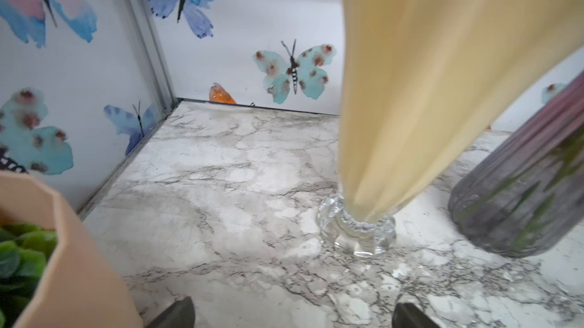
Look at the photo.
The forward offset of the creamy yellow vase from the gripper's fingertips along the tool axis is 40 mm.
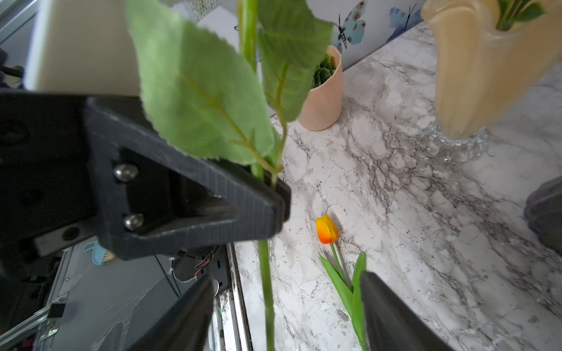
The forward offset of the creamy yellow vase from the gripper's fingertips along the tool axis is 143 mm.
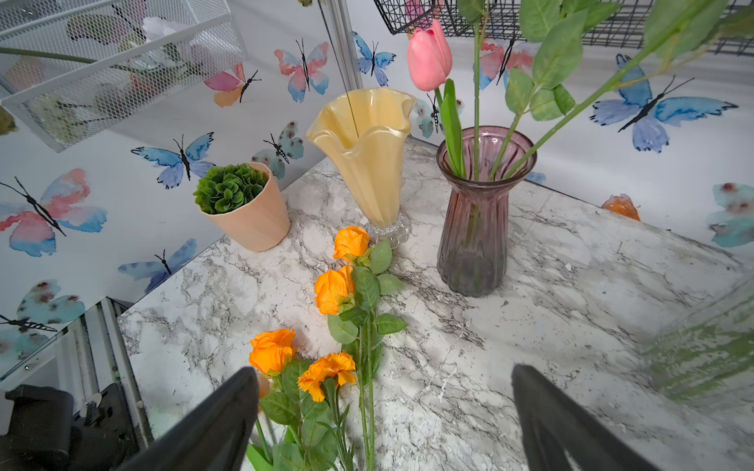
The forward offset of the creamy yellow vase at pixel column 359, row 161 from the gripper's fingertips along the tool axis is 264 mm.
